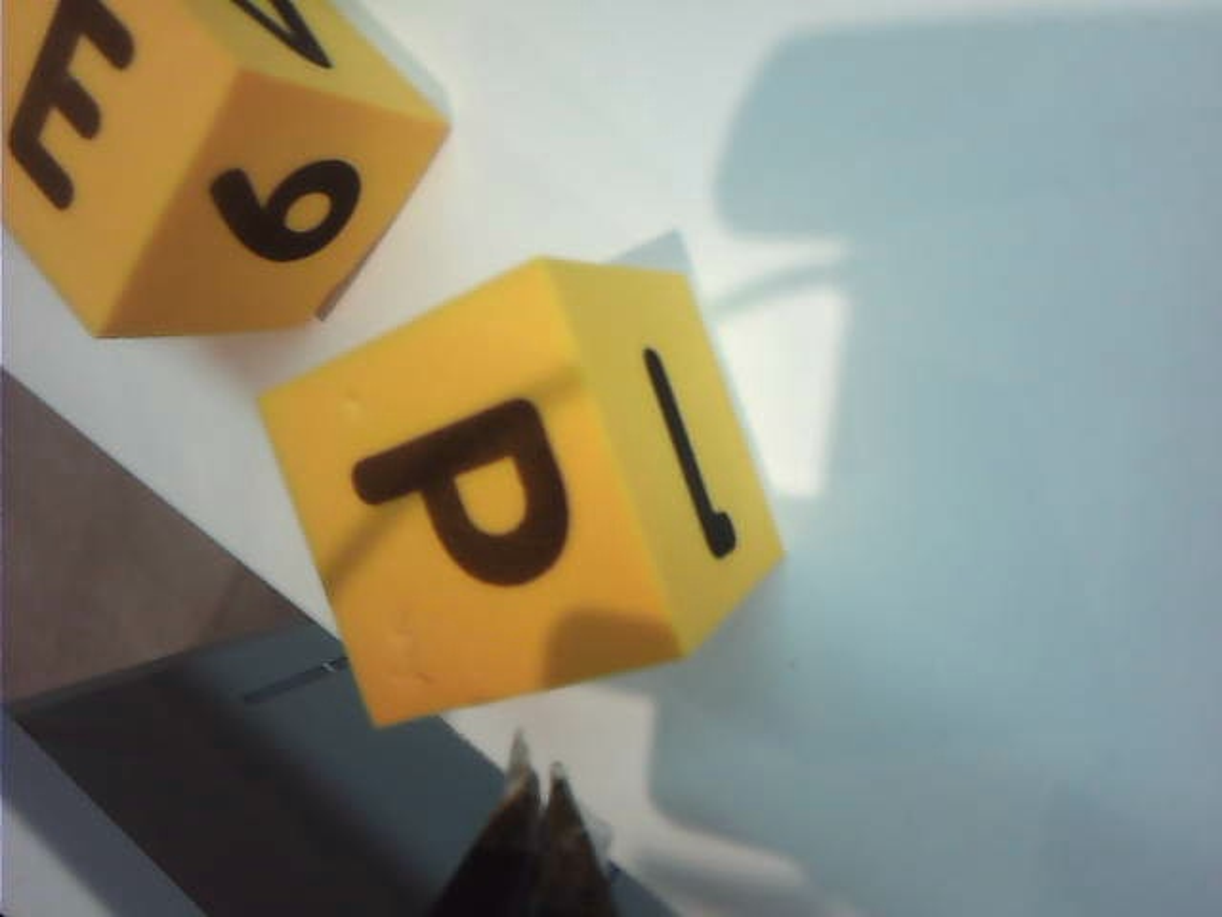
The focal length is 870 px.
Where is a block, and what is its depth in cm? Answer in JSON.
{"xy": [520, 476], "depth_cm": 10.7}
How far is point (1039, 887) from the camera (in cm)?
13.7
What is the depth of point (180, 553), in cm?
127.5
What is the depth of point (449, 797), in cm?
50.2
